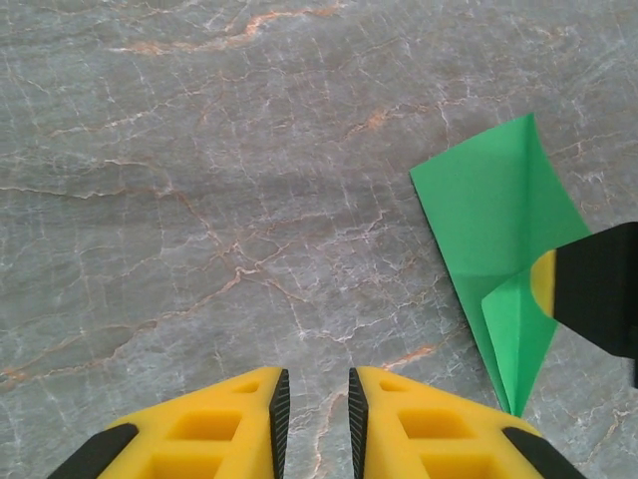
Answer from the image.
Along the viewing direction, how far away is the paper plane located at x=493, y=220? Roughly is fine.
about 29 cm

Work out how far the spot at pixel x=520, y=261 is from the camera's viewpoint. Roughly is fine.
about 29 cm

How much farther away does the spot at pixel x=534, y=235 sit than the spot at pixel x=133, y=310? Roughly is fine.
about 8 cm

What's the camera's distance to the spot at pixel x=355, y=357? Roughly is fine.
about 24 cm

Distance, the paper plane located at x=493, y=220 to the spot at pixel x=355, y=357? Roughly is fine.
about 15 cm

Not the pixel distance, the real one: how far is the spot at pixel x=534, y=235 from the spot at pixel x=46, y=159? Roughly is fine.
about 33 cm

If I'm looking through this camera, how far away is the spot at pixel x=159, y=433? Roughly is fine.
about 6 cm

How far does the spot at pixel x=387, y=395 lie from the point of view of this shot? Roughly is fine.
about 7 cm

